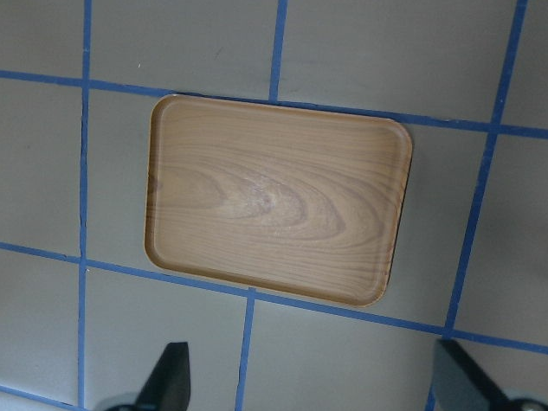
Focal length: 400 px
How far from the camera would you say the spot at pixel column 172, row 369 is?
The depth is 12.7 cm.
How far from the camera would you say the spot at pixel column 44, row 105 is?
The depth is 52.8 cm.
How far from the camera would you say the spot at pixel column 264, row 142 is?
The depth is 47.9 cm.
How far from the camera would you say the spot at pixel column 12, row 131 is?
The depth is 54.4 cm.
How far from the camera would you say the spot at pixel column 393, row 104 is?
The depth is 44.3 cm.
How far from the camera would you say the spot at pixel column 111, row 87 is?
The depth is 50.5 cm.
